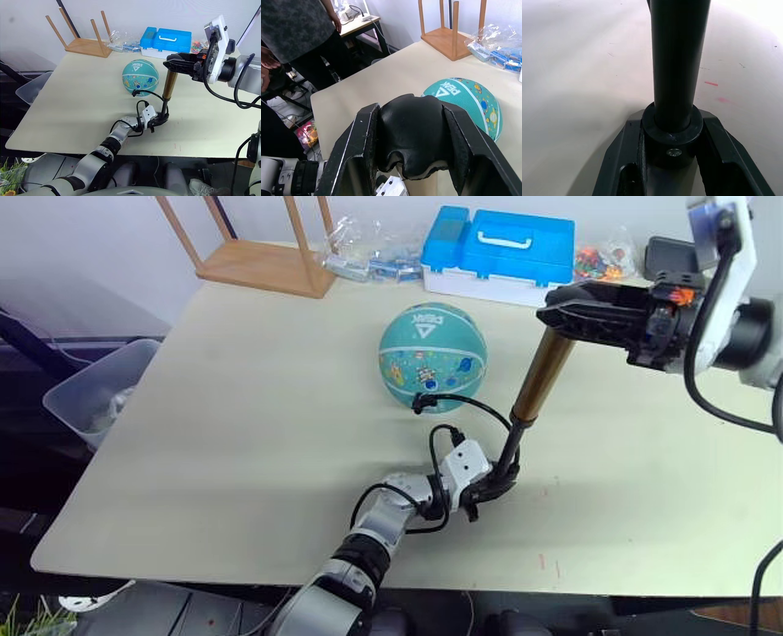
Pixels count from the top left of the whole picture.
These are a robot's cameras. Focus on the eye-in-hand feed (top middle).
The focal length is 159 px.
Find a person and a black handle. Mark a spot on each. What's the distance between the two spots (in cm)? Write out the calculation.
Person: at (305, 37), depth ≈ 80.6 cm
Black handle: at (412, 136), depth ≈ 6.9 cm
Gap across the image ≈ 56.2 cm
Depth gap = 80.6 − 6.9 = 73.7 cm
Total distance = √(gap across the image² + depth gap²) = √(56.2² + 73.7²) = 92.7 cm
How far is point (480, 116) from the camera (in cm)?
26.6
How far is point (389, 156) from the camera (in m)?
0.07
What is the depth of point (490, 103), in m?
0.28
